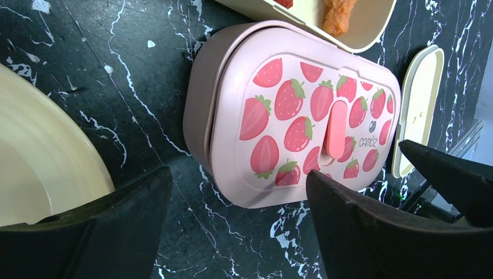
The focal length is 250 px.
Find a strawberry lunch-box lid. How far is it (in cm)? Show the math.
Location: (293, 104)
Edges: (245, 207), (322, 40)
Span in the image = sqrt((322 - 245)^2 + (207 - 40)^2) = 184 px
Actual span: about 10.7 cm
Distance = focal length * actual span / span in the image = 250 * 10.7 / 184 = 14.5 cm
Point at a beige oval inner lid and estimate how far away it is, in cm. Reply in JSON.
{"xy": [55, 178], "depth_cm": 12.8}
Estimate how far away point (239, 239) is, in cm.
23.5
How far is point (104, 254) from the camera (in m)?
0.077
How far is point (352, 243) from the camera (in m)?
0.087
